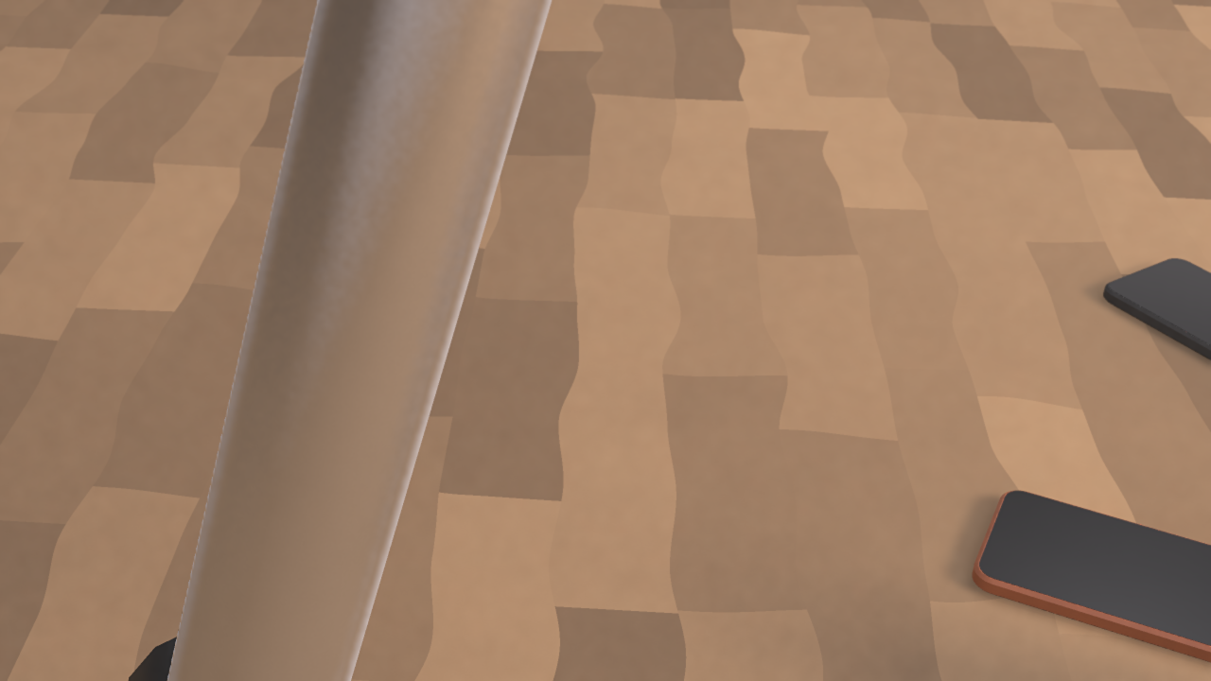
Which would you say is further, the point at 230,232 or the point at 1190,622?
the point at 230,232

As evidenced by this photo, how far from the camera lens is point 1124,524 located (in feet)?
2.379

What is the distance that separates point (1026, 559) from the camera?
701mm

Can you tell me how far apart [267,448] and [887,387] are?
0.522m

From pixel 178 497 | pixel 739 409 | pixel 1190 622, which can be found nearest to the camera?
pixel 1190 622

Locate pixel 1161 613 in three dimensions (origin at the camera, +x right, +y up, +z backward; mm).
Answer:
(236, -116, -675)

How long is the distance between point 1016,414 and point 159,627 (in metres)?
0.430

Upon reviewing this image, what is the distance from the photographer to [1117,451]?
78.7cm

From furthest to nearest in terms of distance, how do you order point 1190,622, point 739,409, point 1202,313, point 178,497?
point 1202,313, point 739,409, point 178,497, point 1190,622

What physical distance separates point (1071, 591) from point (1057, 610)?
0.011 metres

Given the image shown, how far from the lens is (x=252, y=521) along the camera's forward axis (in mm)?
362

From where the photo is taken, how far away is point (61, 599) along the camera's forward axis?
26.01 inches

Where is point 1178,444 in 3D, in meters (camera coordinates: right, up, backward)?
(0.286, -0.052, -0.795)

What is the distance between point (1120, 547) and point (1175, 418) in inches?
5.17

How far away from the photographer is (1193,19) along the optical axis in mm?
1311

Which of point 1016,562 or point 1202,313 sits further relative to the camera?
point 1202,313

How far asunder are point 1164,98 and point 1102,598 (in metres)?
0.597

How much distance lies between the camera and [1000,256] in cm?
95.1

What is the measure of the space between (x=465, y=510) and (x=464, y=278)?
38.8cm

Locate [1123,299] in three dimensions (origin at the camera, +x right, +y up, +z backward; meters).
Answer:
(0.293, 0.023, -0.900)

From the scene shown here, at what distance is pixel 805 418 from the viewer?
79.8cm

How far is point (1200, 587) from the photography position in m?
0.690
